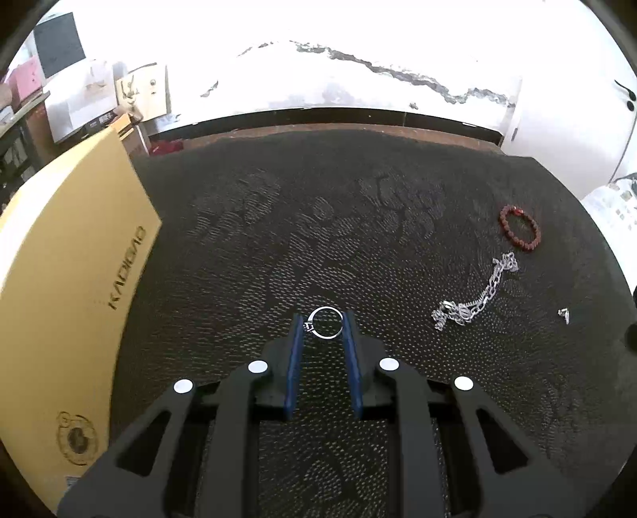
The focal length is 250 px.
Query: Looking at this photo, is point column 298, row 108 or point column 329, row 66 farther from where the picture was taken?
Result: point column 298, row 108
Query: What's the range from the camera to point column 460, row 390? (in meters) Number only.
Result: 0.061
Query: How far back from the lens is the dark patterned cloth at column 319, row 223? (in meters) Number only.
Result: 0.196
